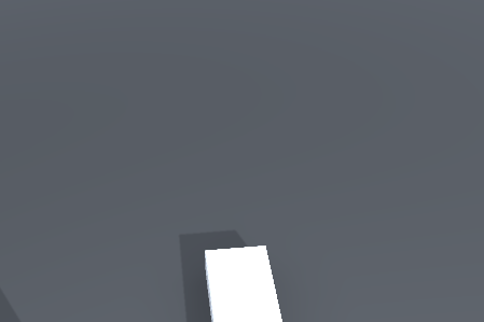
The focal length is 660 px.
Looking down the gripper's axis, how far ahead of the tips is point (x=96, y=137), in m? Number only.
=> 0.345
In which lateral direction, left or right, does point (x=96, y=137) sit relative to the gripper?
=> left
